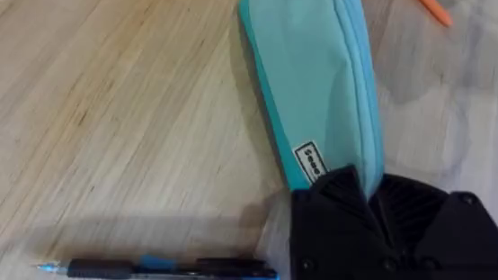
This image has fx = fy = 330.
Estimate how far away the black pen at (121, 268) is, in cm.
20.2
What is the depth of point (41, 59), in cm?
23.3
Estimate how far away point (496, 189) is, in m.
0.322
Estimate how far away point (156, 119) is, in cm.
24.4
